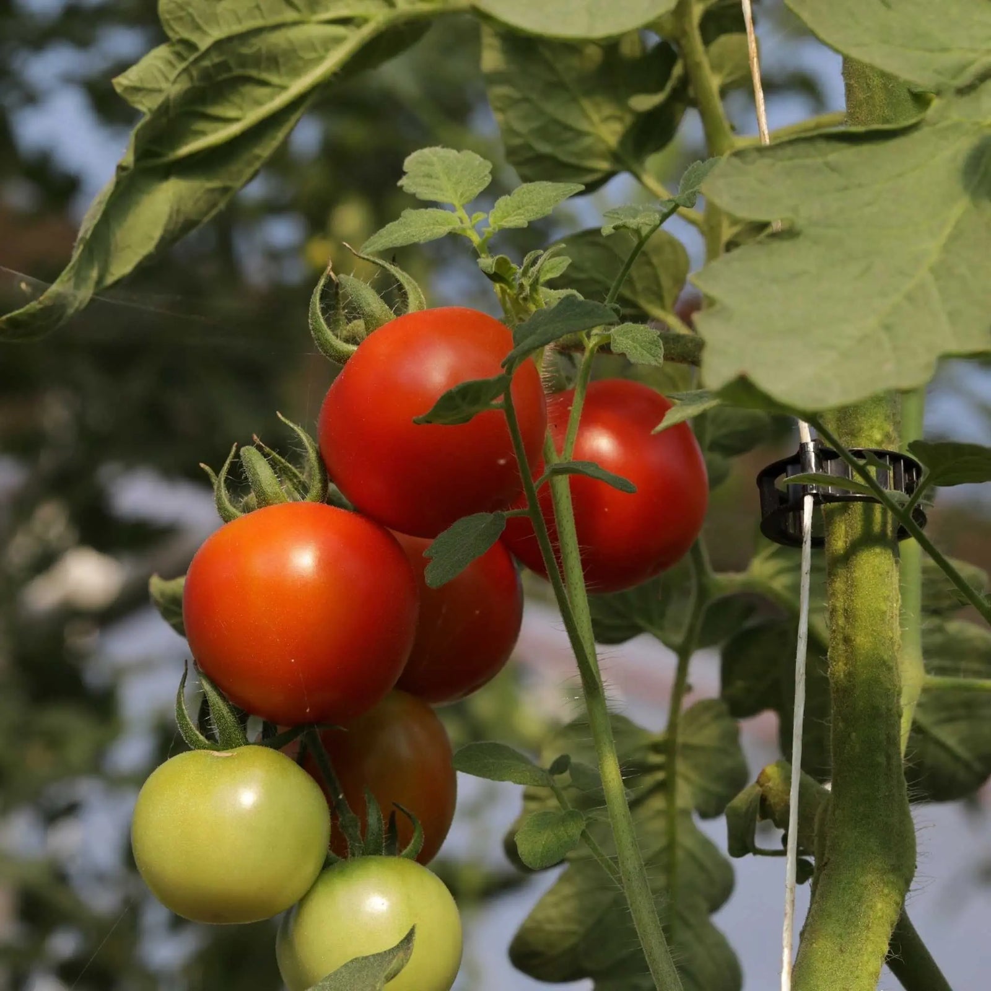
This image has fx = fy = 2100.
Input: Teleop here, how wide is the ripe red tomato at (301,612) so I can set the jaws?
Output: About 6 cm
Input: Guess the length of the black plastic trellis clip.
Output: About 4 cm
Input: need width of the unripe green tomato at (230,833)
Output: About 5 cm
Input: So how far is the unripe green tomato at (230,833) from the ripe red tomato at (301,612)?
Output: About 6 cm
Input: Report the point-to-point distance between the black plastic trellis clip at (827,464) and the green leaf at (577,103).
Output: About 19 cm
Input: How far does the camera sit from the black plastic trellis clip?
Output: About 57 cm
